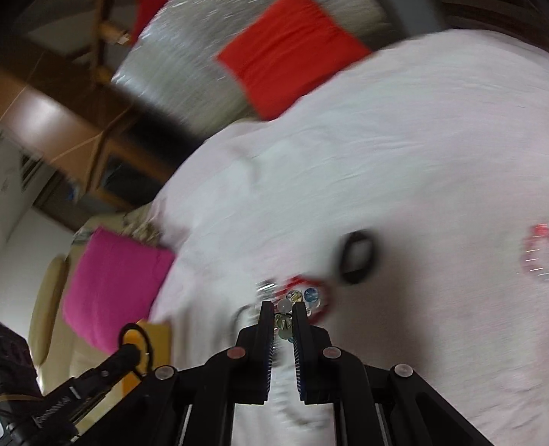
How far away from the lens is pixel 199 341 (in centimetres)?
31.9

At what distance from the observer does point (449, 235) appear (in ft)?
0.475

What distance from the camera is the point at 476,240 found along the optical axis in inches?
4.96

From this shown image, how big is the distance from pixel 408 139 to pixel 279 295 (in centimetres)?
22.9

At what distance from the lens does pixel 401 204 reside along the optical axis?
0.189 metres

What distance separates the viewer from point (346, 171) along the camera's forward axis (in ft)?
0.874

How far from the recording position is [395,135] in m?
0.236

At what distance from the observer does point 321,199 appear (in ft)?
0.891

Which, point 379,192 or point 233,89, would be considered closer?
point 379,192

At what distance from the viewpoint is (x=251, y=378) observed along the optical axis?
6.6 centimetres

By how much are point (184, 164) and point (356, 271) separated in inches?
27.60

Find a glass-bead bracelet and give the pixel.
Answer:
[299, 297]

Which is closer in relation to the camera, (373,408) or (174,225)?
(373,408)

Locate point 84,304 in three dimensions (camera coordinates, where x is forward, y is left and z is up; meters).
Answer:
(0.501, 0.585, -0.229)

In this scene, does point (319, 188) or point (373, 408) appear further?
point (319, 188)

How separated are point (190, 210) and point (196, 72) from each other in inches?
24.02

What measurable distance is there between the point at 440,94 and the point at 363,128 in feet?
0.418

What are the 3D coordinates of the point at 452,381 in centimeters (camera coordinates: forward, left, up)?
(9.2, -11.9, -10.1)
